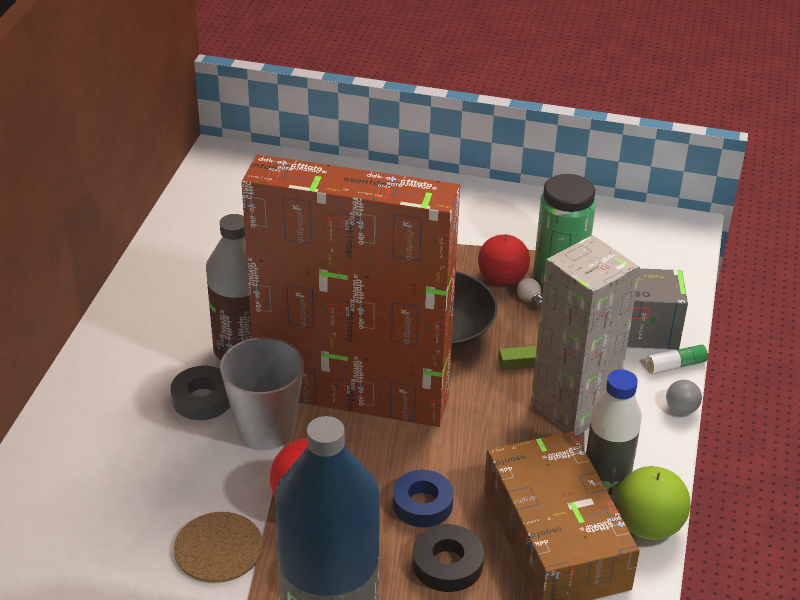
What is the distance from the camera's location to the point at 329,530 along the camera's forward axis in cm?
114.5

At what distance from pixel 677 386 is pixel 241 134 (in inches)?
29.94

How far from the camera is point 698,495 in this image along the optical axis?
2.683 metres

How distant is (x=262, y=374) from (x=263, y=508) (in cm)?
15.9

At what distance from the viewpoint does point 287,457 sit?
4.702 feet

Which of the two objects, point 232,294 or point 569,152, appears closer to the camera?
point 232,294

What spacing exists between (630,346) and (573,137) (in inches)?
13.24

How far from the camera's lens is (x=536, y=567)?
1365 mm

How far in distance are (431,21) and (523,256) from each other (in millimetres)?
2466

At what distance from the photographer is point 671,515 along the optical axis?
1.410 metres

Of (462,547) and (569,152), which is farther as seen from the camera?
(569,152)

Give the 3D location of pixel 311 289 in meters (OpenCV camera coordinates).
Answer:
(-0.093, -0.011, 1.483)

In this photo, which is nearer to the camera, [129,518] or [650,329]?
[129,518]

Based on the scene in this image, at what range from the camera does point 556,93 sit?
3788 mm

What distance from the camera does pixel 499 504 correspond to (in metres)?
1.452

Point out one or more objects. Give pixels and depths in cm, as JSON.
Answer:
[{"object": "cup", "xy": [263, 373], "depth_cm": 155.6}]

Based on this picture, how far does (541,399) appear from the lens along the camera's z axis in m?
1.579

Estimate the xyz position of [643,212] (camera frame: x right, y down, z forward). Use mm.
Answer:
(327, -118, 1890)
